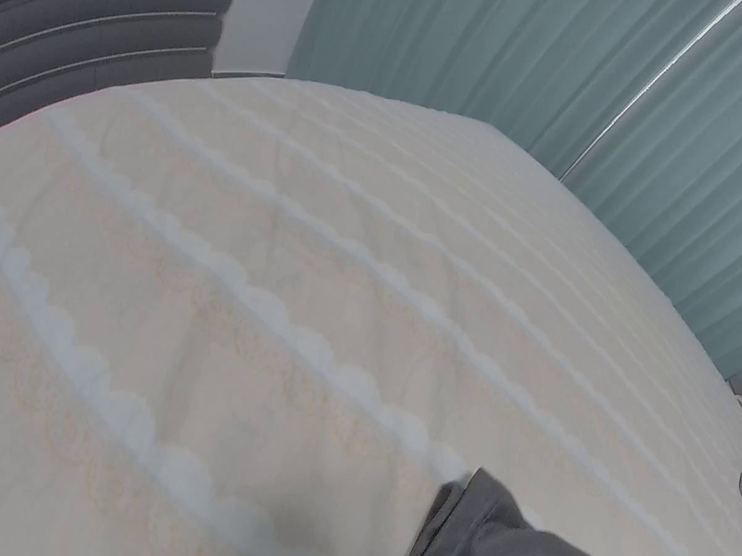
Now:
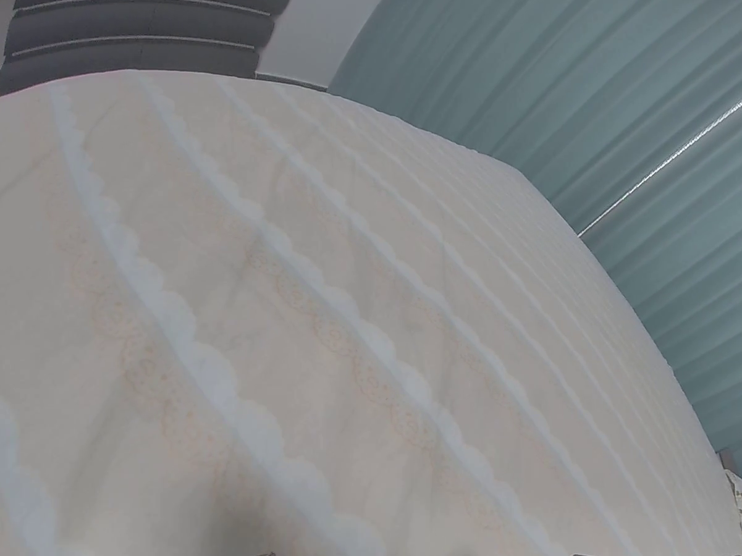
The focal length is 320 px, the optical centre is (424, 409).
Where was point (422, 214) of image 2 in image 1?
[408, 174]
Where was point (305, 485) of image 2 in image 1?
[355, 383]
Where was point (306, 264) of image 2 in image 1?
[321, 223]
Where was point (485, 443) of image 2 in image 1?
[496, 352]
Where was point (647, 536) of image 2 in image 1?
[658, 440]
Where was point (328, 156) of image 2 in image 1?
[315, 135]
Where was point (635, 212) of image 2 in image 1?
[613, 150]
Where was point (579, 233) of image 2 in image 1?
[562, 176]
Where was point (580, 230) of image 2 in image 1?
[561, 175]
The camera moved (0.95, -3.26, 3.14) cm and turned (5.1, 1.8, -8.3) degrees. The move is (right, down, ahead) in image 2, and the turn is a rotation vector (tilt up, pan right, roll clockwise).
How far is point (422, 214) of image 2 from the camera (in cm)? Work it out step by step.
Same point in image 1: (408, 174)
Lens distortion: too large to triangulate
Depth by eye ≈ 27.8 cm
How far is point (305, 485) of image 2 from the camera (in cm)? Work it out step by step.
Same point in image 1: (355, 383)
Lens distortion: small
Corrected for the turn = (355, 383) rotated by (-5.1, -1.8, 8.3) degrees = (347, 401)
Shift in y = 401 − 485 = -84 px
Pixels from centre = 401 − 409 = -8 px
Depth = (focal length × move down − pixels from centre × move ahead) / shift = (320 × (-3.26) − (-8) × 3.14) / (-84) = (-1043.2 − (-25.12)) / (-84) = -1018.08 / (-84) = 12.1 cm
